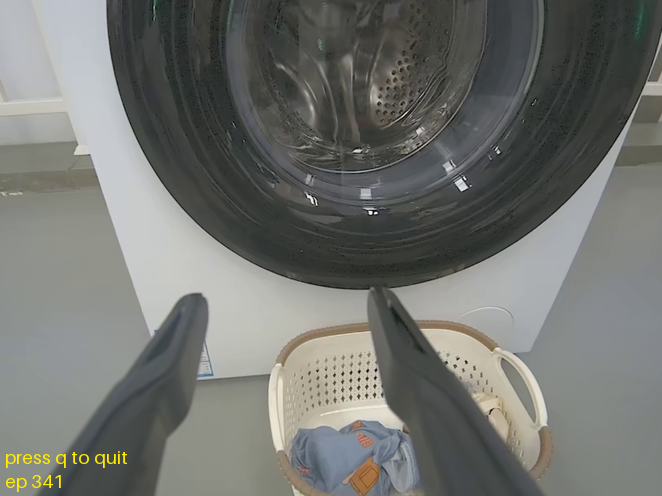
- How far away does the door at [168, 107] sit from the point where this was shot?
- 345 millimeters
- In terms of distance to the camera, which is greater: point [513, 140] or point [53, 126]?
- point [53, 126]
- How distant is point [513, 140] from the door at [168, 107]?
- 338 millimeters
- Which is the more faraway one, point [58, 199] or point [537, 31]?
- point [58, 199]
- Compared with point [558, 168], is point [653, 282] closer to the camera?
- no
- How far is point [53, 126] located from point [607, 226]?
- 1583 millimeters
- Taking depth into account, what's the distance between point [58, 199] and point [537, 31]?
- 1196 millimeters
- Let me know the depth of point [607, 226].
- 1016 millimeters
